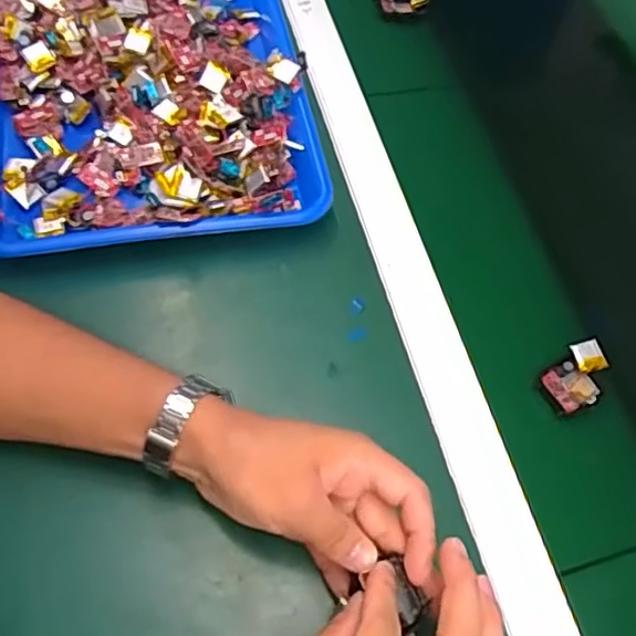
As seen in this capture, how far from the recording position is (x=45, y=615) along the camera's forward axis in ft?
1.24

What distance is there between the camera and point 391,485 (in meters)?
0.35

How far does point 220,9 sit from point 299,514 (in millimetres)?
459

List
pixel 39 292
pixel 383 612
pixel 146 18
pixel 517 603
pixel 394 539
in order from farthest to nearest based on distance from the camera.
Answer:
pixel 146 18, pixel 39 292, pixel 517 603, pixel 394 539, pixel 383 612

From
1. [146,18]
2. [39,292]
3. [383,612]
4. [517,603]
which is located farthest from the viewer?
[146,18]

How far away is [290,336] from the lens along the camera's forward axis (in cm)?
46.8

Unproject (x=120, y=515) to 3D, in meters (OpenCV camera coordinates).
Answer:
(-0.111, 0.110, 0.395)

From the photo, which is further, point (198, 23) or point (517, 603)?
point (198, 23)

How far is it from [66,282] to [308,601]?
25.4 centimetres

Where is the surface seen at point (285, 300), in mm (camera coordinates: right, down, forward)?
(-22, -13, 479)

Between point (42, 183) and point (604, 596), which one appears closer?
point (604, 596)

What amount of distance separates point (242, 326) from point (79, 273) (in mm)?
114

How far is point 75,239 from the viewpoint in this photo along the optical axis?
17.80 inches

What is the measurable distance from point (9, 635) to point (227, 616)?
11.1 cm

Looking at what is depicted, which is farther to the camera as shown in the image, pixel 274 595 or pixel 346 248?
pixel 346 248

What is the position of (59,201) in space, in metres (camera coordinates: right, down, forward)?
(-0.180, -0.082, 0.479)

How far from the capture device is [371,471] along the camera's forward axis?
352 mm

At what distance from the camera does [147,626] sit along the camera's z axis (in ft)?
1.24

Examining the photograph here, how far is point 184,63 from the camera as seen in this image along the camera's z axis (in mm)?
516

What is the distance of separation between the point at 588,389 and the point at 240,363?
0.24m

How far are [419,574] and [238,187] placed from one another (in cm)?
29.0

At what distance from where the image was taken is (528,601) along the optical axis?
0.39 metres

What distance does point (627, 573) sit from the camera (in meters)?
0.41
